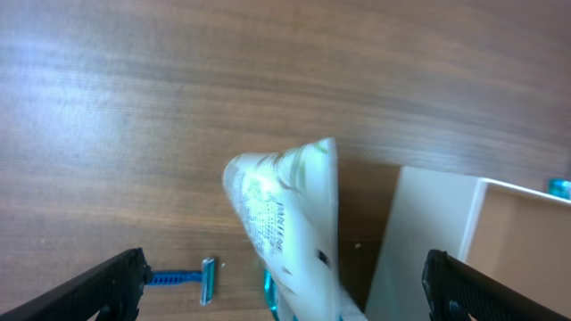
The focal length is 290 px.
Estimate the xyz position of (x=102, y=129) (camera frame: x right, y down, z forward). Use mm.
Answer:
(-165, -28, 257)

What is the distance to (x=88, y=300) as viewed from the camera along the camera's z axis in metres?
0.069

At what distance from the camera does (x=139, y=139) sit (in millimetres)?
265

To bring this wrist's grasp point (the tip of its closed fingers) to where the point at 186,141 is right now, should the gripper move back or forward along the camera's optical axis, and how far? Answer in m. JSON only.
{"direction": "forward", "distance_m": 0.180}

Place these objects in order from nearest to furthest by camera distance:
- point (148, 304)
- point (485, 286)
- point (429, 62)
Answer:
point (485, 286)
point (148, 304)
point (429, 62)

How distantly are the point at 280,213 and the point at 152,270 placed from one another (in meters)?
0.220

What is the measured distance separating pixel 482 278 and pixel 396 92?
0.287 meters

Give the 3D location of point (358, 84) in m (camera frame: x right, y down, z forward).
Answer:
(0.078, -0.083, 0.314)

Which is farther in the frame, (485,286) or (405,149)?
(405,149)

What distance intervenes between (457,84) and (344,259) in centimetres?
24.8

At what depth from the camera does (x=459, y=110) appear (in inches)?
13.75

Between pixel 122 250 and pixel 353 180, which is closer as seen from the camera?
pixel 122 250

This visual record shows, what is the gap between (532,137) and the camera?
38.2 cm

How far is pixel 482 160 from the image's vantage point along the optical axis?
0.364m

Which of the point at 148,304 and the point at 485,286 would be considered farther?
the point at 148,304

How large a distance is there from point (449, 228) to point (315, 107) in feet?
0.559

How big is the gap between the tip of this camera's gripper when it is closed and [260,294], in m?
0.238

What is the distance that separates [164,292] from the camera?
0.925ft

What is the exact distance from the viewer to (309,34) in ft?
0.971

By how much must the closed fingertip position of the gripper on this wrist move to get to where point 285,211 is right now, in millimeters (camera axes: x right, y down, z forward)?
(1, -14, 19)

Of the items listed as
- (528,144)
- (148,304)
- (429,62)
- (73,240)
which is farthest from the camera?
(528,144)

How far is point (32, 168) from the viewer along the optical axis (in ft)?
0.808

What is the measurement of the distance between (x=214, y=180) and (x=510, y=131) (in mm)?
377

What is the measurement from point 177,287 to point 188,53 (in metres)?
0.226

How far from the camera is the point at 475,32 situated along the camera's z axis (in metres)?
0.345

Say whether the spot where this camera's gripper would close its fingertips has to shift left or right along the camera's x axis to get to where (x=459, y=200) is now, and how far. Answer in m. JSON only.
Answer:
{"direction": "right", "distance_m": 0.153}

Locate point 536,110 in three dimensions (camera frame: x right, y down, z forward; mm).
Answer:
(332, -68, 380)
